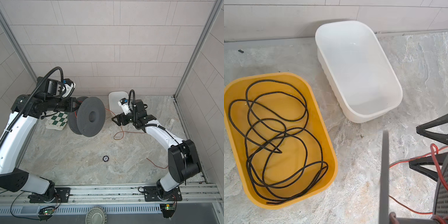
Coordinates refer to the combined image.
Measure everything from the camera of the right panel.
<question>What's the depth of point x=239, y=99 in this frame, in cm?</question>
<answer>46 centimetres</answer>
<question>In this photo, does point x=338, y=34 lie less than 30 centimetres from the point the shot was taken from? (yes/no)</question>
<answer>No</answer>
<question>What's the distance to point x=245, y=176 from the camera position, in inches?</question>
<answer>15 inches</answer>
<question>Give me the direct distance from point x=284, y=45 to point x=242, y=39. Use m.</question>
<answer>0.09 metres</answer>
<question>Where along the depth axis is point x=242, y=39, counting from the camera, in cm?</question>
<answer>57 centimetres</answer>
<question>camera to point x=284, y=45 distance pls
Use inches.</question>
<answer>22 inches</answer>
